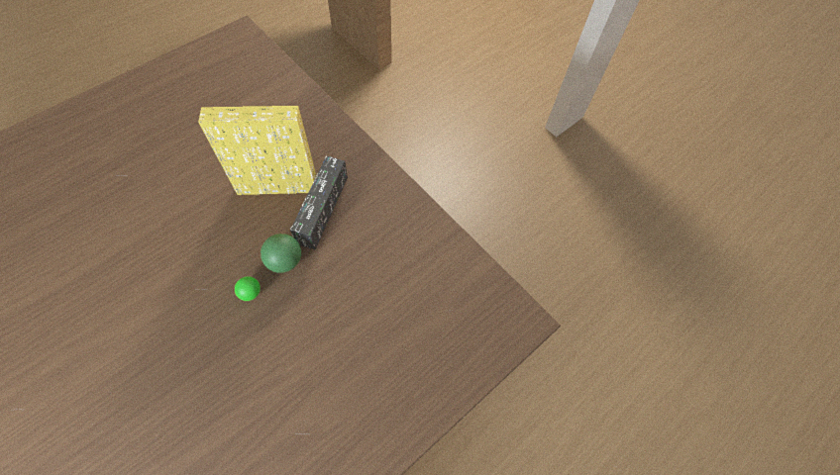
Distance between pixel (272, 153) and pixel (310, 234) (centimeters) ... 15.8 cm
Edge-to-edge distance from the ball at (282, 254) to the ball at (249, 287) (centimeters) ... 2.8 cm
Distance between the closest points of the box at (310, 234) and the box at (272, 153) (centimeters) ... 0.7 cm
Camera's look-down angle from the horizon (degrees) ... 62 deg
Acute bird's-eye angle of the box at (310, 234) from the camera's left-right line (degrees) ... 74 deg
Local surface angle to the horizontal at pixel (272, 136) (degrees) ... 90 deg
